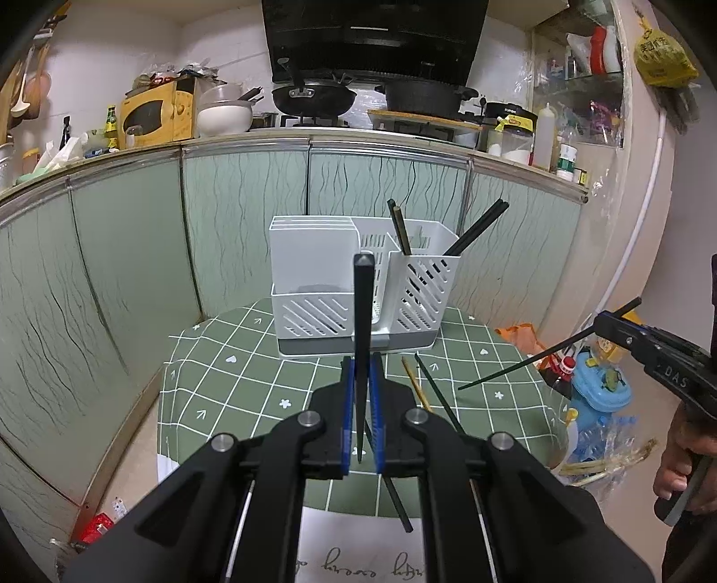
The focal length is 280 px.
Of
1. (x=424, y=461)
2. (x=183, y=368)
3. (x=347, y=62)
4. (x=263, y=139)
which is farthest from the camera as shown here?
(x=347, y=62)

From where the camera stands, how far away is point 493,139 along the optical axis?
723 mm

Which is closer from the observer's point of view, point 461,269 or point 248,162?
point 248,162

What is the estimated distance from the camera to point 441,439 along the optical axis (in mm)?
67

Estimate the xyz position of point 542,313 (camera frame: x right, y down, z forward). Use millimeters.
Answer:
(690, 55, 867)

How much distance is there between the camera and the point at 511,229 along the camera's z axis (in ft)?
2.370

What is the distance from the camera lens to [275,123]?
0.999 m

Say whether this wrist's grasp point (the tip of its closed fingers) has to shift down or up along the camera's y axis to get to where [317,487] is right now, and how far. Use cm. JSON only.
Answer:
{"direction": "down", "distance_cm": 15.4}

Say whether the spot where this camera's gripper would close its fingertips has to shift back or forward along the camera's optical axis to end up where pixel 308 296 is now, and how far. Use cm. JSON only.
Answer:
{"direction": "forward", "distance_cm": 19.9}

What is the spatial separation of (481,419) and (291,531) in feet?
1.110

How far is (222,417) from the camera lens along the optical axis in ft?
0.910

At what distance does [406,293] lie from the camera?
354 millimetres

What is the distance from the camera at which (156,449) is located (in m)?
0.573

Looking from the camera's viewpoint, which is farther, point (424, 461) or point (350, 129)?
point (350, 129)

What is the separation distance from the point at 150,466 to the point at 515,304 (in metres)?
1.296

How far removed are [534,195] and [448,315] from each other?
0.510 m

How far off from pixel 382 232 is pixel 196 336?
332 mm

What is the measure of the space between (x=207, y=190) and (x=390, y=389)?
0.897 metres

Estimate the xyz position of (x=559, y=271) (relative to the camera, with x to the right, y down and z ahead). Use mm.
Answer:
(703, -93, 777)

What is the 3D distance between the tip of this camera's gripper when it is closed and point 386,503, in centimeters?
19.0

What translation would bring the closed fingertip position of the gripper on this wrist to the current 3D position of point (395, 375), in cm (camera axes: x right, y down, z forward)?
(5.1, 7.3, 24.2)

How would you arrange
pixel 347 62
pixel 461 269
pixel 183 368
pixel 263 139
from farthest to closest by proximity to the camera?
pixel 347 62 → pixel 461 269 → pixel 263 139 → pixel 183 368

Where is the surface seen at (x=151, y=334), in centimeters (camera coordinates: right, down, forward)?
(-65.9, 11.5, 68.8)

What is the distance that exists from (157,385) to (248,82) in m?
1.416

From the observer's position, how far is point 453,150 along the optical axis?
2.109 feet

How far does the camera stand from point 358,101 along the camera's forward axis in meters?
1.041

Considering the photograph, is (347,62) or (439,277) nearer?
(439,277)
